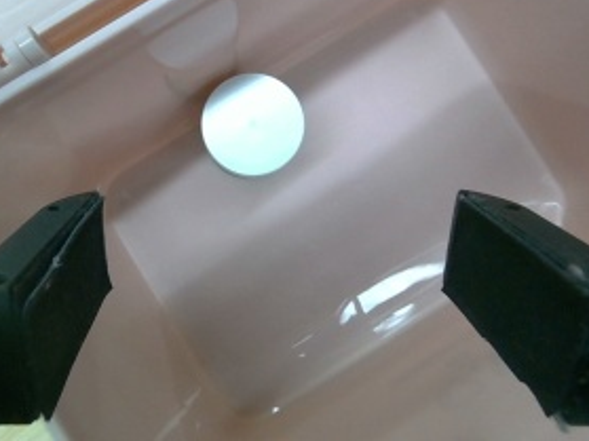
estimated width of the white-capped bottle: 40mm
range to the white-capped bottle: 179mm
